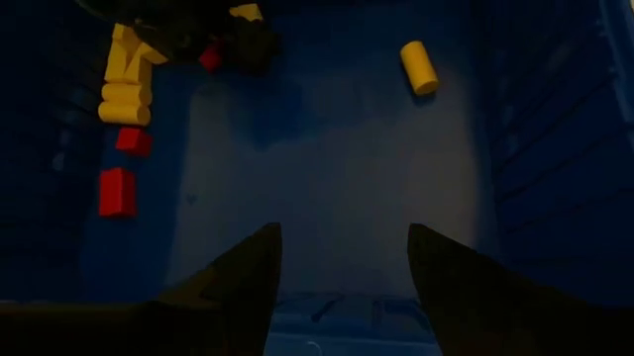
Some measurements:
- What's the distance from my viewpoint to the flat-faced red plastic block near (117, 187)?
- 40.2 cm.
